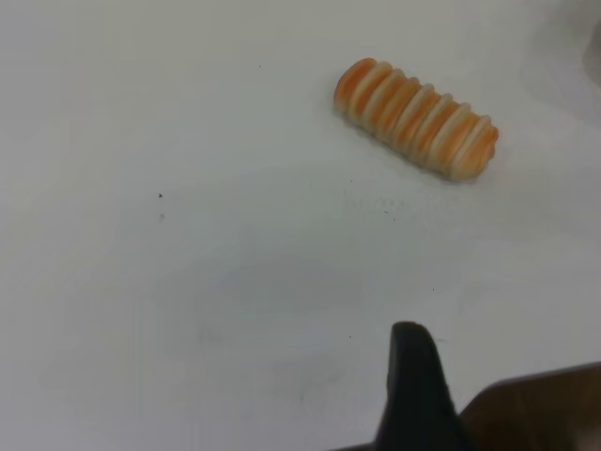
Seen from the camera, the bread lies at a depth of 44.5 cm.
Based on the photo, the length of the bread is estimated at 13.4 cm.
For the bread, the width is 5.7 cm.
